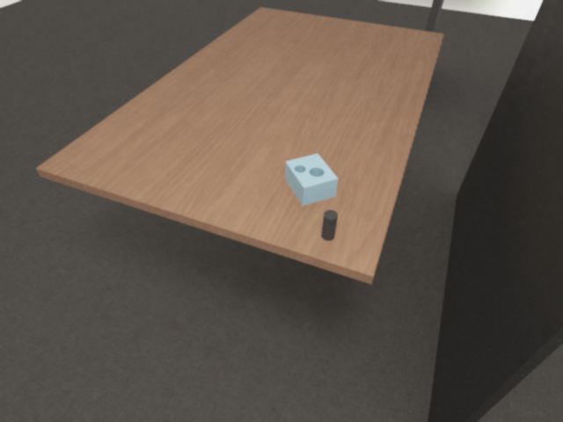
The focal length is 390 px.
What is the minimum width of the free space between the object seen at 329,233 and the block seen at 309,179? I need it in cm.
9.0 centimetres
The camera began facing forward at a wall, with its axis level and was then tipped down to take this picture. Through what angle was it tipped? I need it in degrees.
44 deg
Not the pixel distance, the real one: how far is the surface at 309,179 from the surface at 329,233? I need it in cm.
14.2 centimetres
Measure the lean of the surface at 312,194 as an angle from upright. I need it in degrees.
0 deg
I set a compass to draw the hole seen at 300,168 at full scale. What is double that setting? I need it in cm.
2.7 centimetres
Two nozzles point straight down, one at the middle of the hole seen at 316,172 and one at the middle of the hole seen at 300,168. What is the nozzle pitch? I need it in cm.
3.9 centimetres
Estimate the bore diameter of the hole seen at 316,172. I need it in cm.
3.4 centimetres
